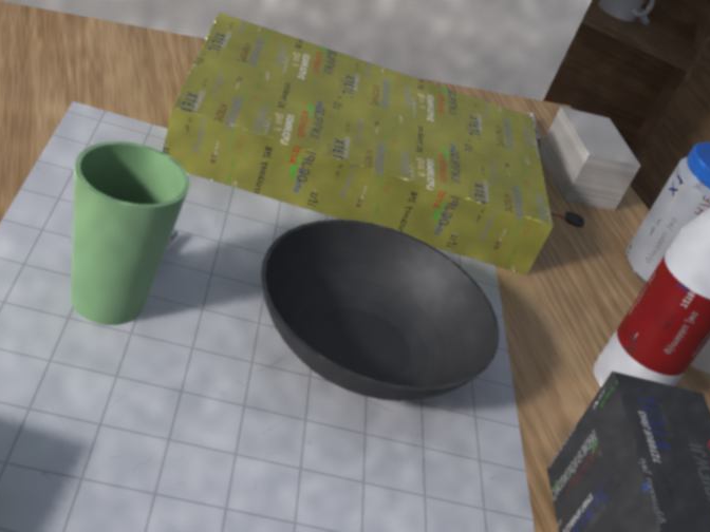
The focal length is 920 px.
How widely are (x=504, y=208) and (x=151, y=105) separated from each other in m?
0.324

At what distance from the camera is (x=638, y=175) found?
6.351ft

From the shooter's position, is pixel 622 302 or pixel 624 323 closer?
pixel 624 323

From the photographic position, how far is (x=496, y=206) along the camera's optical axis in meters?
0.761

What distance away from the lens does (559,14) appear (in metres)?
1.123

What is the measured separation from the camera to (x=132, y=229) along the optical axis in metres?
0.547

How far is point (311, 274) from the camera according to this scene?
26.68 inches

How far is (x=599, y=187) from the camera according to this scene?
923mm

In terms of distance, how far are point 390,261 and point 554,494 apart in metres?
0.212

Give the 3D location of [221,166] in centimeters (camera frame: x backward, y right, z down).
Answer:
(-75.4, -10.8, -8.1)

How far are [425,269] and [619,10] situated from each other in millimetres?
1381

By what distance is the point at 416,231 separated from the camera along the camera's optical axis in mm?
779

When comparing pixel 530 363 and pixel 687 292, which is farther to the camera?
pixel 530 363

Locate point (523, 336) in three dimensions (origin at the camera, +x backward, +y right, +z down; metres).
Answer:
(-0.730, 0.134, 0.056)

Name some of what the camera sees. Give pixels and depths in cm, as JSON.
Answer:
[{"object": "bowl", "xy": [377, 309], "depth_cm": 69.1}, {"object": "box", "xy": [361, 144], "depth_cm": 77.1}, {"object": "bottle", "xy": [704, 270], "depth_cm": 62.5}, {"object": "key", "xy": [570, 217], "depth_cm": 89.8}]

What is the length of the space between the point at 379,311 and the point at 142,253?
19.7 cm

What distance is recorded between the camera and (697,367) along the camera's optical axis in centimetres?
76.8

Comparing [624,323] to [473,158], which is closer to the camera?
[624,323]
